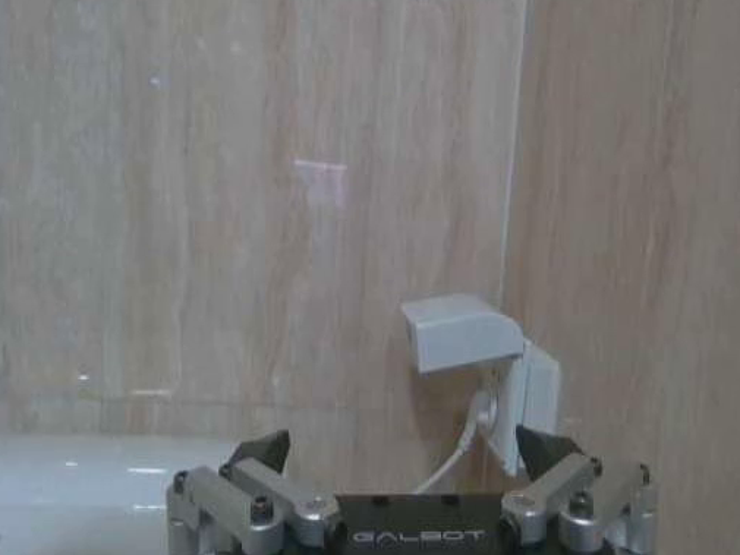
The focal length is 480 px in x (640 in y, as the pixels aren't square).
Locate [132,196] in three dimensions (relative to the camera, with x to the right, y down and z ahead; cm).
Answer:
(-25.7, -6.5, 52.1)

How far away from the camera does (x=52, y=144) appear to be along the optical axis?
50.7 centimetres

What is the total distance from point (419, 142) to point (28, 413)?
0.490 meters

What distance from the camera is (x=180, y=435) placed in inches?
21.12

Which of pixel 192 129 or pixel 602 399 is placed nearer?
pixel 602 399

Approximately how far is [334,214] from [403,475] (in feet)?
0.824

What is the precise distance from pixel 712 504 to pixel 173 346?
0.505 metres

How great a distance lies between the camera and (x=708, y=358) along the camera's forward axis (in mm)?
293

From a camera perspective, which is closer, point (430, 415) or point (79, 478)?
point (79, 478)

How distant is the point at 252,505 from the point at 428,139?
1.571ft

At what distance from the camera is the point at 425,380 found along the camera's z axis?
1.875ft

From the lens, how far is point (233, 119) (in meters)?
0.532

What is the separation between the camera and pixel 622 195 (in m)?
0.385

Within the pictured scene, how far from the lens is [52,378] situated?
517 mm

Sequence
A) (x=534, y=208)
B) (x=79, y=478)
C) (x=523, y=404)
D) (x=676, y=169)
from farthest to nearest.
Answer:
(x=534, y=208)
(x=523, y=404)
(x=79, y=478)
(x=676, y=169)

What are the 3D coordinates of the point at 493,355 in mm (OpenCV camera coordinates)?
(117, 55, 442)

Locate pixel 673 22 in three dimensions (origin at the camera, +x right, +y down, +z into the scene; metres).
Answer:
(0.227, -0.143, 0.347)

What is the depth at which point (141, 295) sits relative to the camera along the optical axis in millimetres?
527

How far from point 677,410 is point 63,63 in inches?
24.14

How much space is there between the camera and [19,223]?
1.662ft

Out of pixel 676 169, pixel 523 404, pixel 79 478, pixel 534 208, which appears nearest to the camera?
pixel 676 169

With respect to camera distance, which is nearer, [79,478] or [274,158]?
[79,478]

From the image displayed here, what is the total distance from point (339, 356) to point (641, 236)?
33.1 cm
